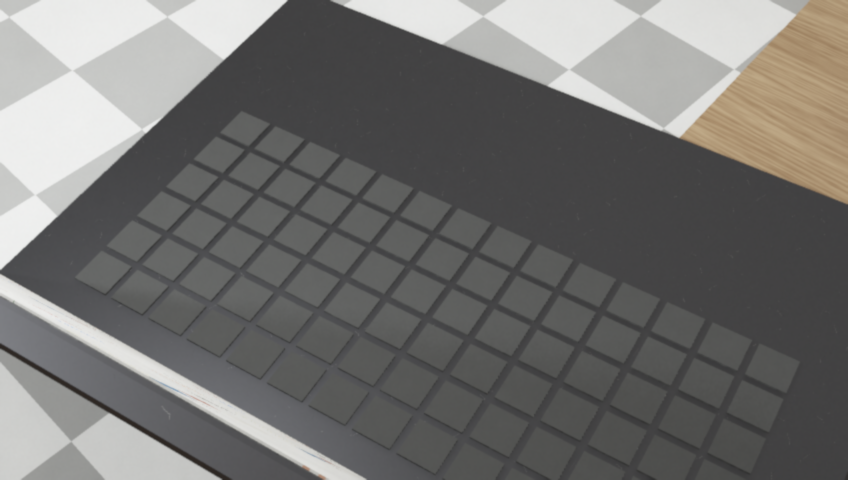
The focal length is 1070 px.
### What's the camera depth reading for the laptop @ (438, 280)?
about 43.0 centimeters

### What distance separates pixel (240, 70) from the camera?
about 50.8 centimeters

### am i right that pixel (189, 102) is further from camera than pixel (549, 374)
yep

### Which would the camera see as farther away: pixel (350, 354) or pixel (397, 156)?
pixel (397, 156)

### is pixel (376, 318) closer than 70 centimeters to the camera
yep

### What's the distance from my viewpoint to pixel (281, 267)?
about 43.2 centimeters

